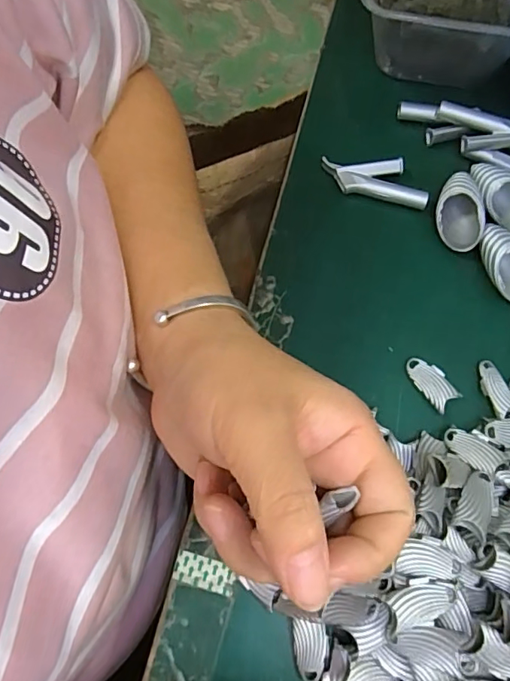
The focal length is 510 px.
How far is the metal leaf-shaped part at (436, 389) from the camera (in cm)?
26.2
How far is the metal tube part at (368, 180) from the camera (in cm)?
30.0
